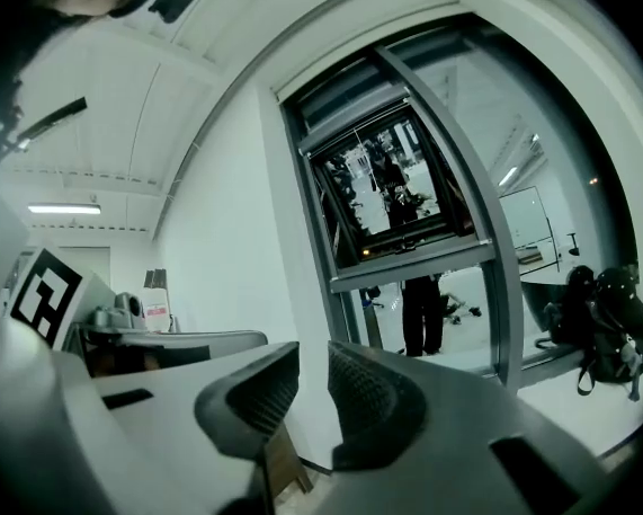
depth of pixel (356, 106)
77.3 centimeters
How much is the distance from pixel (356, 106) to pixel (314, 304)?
109.7 centimeters
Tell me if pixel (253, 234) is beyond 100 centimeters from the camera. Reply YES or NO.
NO
